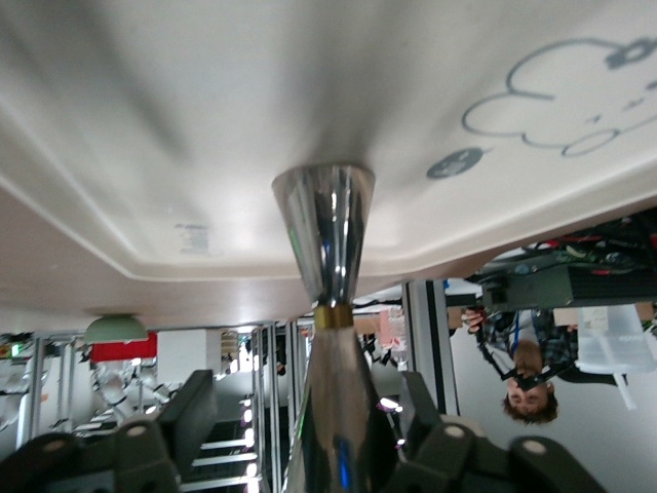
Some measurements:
Please tell me the depth of the spot at pixel (x=323, y=295) as seen from the camera. Answer in inches. ~5.7 in
Distance of the spot at pixel (x=242, y=202) relative to the spot at pixel (x=323, y=295), in inches? ~2.3 in
distance camera the spot at pixel (x=479, y=32)
Answer in inches. ~3.1 in
Looking at this photo, what's the depth of the spot at pixel (x=197, y=236), in inches? ~8.9 in
Which is farther away in this picture, the spot at pixel (x=369, y=266) or the spot at pixel (x=247, y=62)? the spot at pixel (x=369, y=266)
